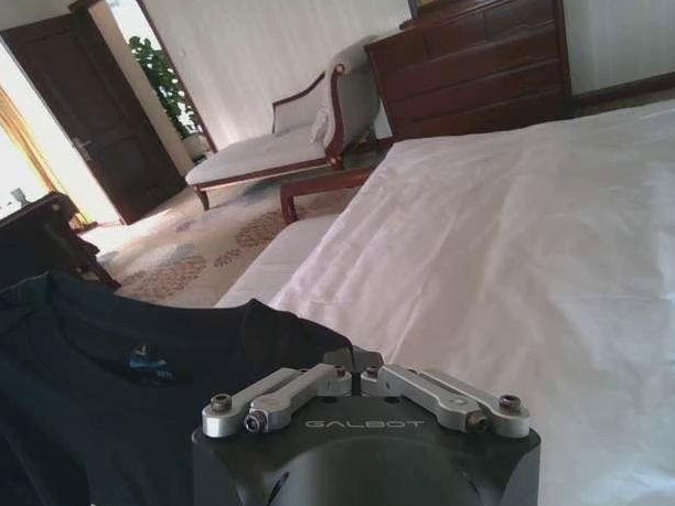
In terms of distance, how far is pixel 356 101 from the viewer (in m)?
3.067

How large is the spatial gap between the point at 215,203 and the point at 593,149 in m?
3.511

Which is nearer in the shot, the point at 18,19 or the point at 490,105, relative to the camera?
the point at 490,105

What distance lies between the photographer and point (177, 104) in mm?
4923

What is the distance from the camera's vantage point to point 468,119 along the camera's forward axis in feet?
9.354

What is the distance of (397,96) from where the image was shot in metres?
2.956

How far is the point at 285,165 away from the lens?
3351 mm

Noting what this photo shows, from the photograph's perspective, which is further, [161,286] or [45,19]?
[45,19]

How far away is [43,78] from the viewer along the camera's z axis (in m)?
3.883

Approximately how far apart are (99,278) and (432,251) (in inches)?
118.00

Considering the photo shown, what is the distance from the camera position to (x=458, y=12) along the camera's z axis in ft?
8.373

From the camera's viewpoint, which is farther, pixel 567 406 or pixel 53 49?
pixel 53 49

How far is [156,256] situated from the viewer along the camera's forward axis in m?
3.449

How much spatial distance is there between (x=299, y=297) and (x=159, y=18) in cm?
395.5

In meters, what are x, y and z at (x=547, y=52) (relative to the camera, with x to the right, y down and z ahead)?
(1.190, -1.140, 2.473)

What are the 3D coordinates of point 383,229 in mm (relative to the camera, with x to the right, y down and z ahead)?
(116, -59, 1116)

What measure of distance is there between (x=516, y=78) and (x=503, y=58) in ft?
0.465

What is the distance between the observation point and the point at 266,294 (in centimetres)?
139.6

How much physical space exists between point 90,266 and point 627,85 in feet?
12.815

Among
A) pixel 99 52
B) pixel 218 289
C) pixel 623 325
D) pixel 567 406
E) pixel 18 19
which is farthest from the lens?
pixel 99 52

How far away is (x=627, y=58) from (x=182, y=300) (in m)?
3.145

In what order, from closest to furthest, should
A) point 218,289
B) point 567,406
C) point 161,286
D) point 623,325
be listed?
1. point 567,406
2. point 623,325
3. point 218,289
4. point 161,286

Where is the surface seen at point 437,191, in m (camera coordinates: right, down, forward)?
(0.269, -0.167, 1.179)
